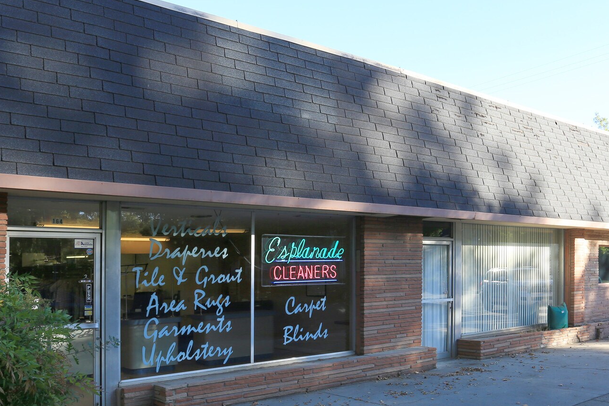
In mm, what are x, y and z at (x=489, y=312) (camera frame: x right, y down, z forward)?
(3887, 2290, 13505)

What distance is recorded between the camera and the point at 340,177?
967 centimetres

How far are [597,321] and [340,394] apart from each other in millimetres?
9468

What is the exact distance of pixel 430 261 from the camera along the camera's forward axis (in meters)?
12.2

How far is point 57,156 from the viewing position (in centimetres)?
708

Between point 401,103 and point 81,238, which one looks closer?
point 81,238

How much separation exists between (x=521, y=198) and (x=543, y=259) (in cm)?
287

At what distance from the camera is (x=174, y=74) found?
331 inches

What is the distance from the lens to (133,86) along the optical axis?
7.97 m

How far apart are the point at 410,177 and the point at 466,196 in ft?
4.66

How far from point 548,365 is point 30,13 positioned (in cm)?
993

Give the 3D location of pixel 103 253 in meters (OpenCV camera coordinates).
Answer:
(-2.45, 0.62, 8.11)

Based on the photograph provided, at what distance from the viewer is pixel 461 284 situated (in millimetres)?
12822

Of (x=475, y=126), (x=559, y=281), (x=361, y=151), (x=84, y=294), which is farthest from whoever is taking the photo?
(x=559, y=281)

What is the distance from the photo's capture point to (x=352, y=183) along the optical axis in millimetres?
9783

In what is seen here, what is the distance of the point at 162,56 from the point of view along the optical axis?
27.6ft

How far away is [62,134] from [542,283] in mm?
11477

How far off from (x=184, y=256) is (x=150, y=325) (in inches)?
39.0

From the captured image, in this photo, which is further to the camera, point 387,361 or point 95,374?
point 387,361

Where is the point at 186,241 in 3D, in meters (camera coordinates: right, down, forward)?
(-1.59, 0.52, 8.84)

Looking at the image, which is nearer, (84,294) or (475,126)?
(84,294)

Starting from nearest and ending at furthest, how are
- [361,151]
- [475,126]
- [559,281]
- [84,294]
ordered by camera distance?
1. [84,294]
2. [361,151]
3. [475,126]
4. [559,281]

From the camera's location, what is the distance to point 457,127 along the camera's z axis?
12097mm
